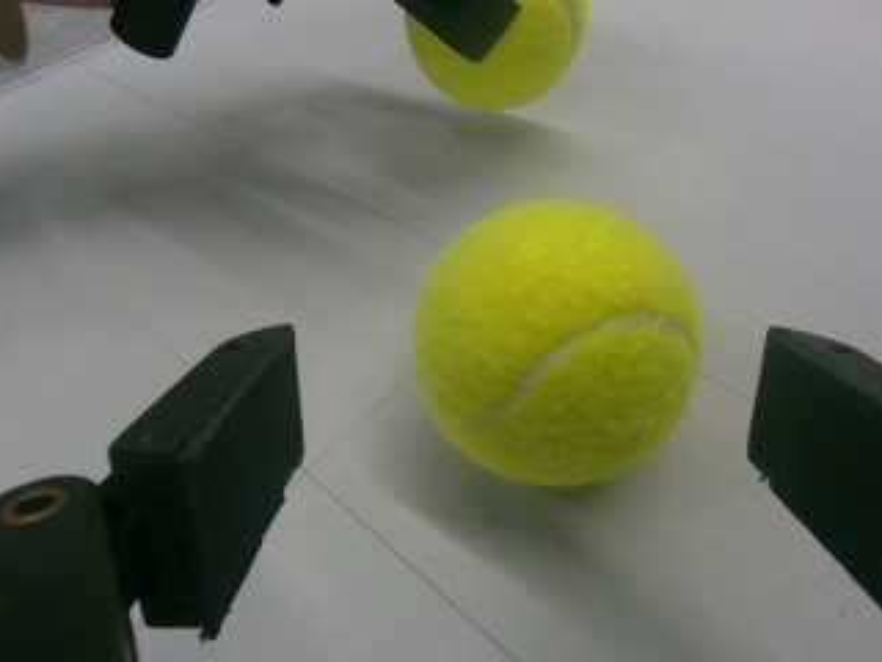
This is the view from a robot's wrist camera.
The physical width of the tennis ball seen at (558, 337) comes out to 6.0 cm.
